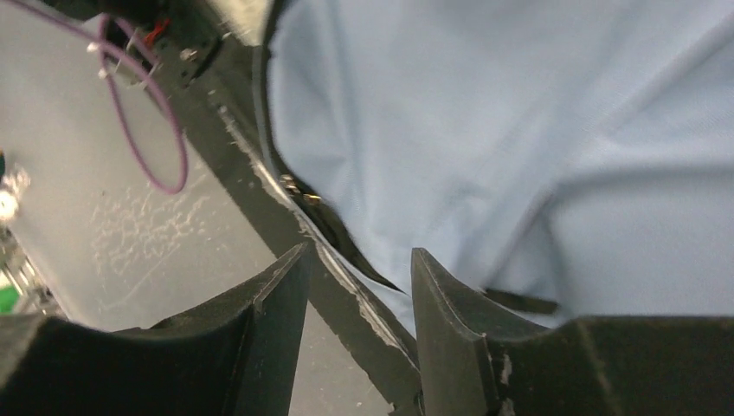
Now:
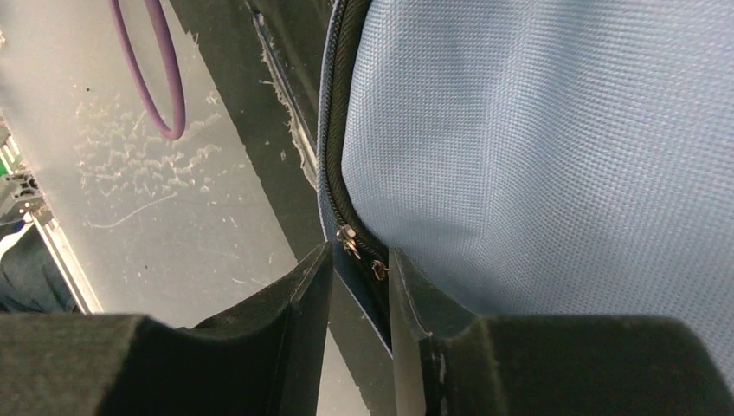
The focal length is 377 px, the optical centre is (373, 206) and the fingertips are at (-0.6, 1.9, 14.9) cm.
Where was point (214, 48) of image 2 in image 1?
[196, 134]
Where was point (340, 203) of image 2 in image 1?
[282, 162]
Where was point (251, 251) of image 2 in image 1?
[241, 263]
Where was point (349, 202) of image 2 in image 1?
[286, 161]
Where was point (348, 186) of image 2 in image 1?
[282, 152]
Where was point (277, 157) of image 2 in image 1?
[247, 187]
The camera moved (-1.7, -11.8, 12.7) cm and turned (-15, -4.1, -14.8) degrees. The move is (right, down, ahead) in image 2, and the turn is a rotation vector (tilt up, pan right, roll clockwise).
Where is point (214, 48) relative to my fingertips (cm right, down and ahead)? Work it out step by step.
In image 1: (196, 134)
Lens distortion: small
Corrected for the turn = (196, 134) rotated by (15, 4.1, 14.8) degrees = (250, -16)
Shift in y = -16 - 48 = -64 px
Pixels from centre = -16 - 206 = -222 px
Depth = (focal length * move down - pixels from centre * move ahead) / shift = (377 * (-11.8) - (-222) * 12.7) / (-64) = (-4448.6 - (-2819.4)) / (-64) = -1629.2 / (-64) = 25.5 cm
Right of the camera: about -10.9 cm
Down from the camera: about -10.8 cm
From the fingertips = (right, down, depth) - fingertips = (-10.9, -10.8, 25.5) - (-0.6, 1.9, 14.9) = (-10.3, -12.7, 10.6) cm
Between the fingers? no
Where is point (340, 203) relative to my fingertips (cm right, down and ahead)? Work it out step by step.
In image 1: (282, 162)
Lens distortion: small
Corrected for the turn = (282, 162) rotated by (15, 4.1, 14.8) degrees = (333, 38)
Shift in y = 38 - 203 = -165 px
Pixels from centre = 38 - 206 = -168 px
Depth = (focal length * move down - pixels from centre * move ahead) / shift = (377 * (-11.8) - (-168) * 12.7) / (-165) = (-4448.6 - (-2133.6)) / (-165) = -2315 / (-165) = 14.0 cm
Right of the camera = (x - centre x) * depth / focal length = (340 - 373) * 14.0 / 377 = -1.2 cm
Down from the camera = (y - centre y) * depth / focal length = (203 - 206) * 14.0 / 377 = -0.1 cm
From the fingertips = (right, down, depth) - fingertips = (-1.2, -0.1, 14.0) - (-0.6, 1.9, 14.9) = (-0.6, -2.0, -0.9) cm
Between the fingers? no
